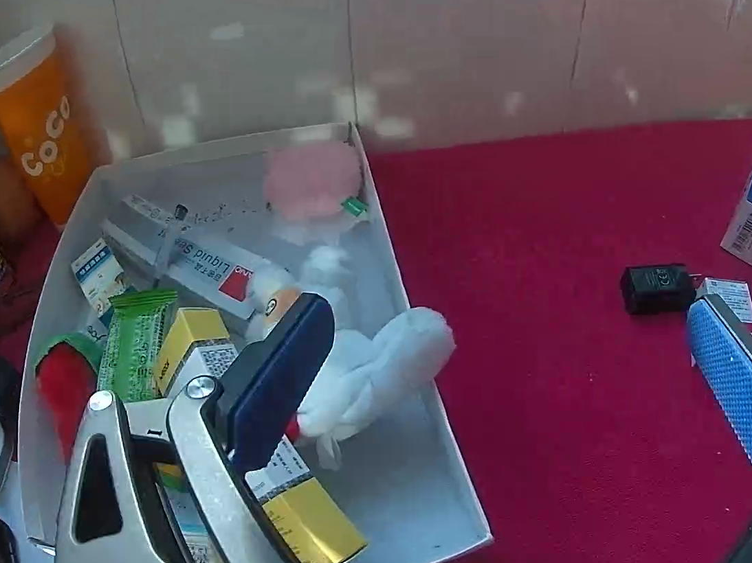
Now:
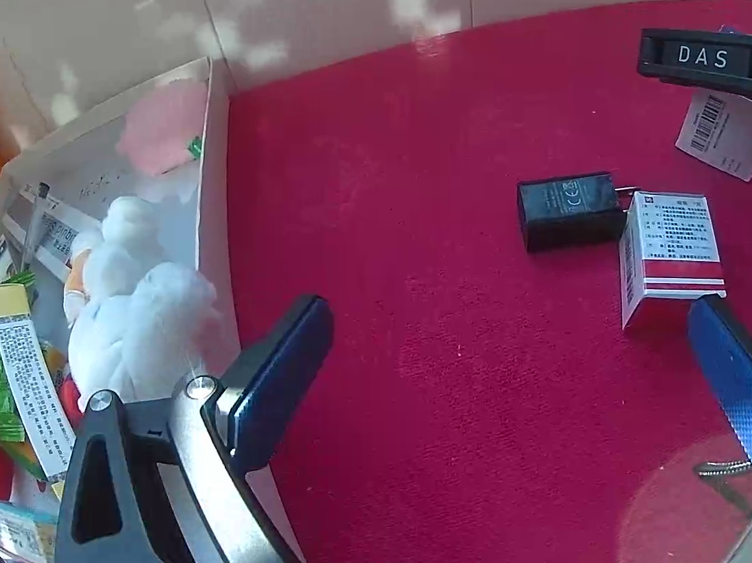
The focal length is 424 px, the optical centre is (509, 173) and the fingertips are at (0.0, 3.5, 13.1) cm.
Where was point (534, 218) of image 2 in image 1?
[639, 291]
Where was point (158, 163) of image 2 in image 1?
[308, 210]
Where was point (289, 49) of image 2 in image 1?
[416, 127]
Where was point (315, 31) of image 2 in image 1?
[440, 115]
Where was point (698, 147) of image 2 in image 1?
[737, 248]
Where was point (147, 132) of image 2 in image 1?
[302, 183]
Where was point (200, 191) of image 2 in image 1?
[392, 251]
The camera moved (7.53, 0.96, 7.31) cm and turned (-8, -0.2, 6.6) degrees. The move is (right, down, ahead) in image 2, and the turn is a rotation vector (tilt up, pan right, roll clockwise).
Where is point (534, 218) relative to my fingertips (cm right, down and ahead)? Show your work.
Match in image 1: (639, 291)
Lens distortion: too large to triangulate
Estimated depth ≈ 17.0 cm
Right of the camera = (x − centre x) × depth ÷ focal length = (534 − 509) × 17.0 ÷ 424 = 1.0 cm
Down from the camera = (y − centre y) × depth ÷ focal length = (218 − 173) × 17.0 ÷ 424 = 1.8 cm
Offset = (right, down, depth) − fingertips = (1.0, 1.8, 17.0) − (0.0, 3.5, 13.1) = (1.0, -1.7, 3.9) cm
Would closing now pinch that exact spot? no
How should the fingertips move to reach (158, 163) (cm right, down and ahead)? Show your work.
Match in image 1: (308, 210)
Lens distortion: too large to triangulate
Estimated depth ≈ 19.1 cm
Right of the camera ≈ -21.2 cm
Down from the camera ≈ -0.6 cm
Offset = (right, down, depth) − fingertips = (-21.2, -0.6, 19.1) − (0.0, 3.5, 13.1) = (-21.2, -4.1, 6.0) cm
Would closing now pinch that exact spot? no
